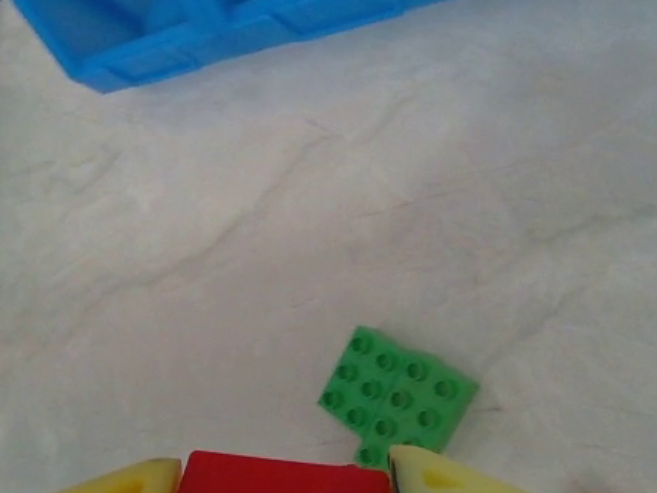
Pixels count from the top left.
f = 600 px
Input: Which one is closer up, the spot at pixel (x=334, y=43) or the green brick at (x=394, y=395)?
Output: the green brick at (x=394, y=395)
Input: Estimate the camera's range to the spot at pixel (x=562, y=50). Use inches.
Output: about 12.0 in
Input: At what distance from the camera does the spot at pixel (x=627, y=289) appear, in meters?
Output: about 0.267 m
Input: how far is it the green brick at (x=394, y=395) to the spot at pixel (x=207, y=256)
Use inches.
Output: about 6.8 in
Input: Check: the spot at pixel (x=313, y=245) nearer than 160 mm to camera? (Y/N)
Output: N
